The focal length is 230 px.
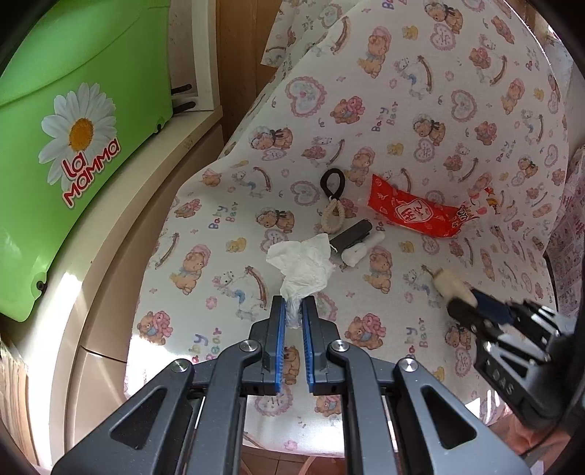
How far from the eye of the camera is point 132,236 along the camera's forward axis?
214 millimetres

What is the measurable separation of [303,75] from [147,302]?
224 millimetres

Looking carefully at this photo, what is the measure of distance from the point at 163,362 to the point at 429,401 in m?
0.167

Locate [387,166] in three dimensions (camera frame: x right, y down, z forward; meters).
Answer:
(0.108, -0.087, 0.226)

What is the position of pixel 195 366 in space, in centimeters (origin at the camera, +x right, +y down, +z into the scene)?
(-3.6, 4.7, 7.1)

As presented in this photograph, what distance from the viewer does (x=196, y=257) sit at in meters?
0.187

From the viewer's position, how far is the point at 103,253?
0.166 metres

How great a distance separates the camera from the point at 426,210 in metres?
0.233

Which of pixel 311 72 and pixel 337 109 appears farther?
pixel 337 109

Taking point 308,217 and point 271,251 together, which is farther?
point 308,217

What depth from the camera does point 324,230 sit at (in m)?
0.211

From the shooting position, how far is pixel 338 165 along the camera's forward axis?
0.773 feet

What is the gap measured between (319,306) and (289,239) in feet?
0.223

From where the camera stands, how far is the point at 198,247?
0.636 ft

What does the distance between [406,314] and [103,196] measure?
0.348m

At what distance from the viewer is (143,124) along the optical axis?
23.3 cm

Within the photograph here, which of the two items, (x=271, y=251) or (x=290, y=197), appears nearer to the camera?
(x=271, y=251)

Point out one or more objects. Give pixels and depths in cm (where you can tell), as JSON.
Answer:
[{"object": "crumpled white tissue", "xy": [304, 263], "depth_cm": 14.1}, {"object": "bear-print cloth", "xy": [439, 110], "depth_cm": 15.8}, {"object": "white roll", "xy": [360, 252], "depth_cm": 19.3}, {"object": "black stick", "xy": [353, 234], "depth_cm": 19.8}, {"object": "black hair tie", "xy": [333, 183]}, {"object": "red snack wrapper", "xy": [413, 214], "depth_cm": 22.8}]
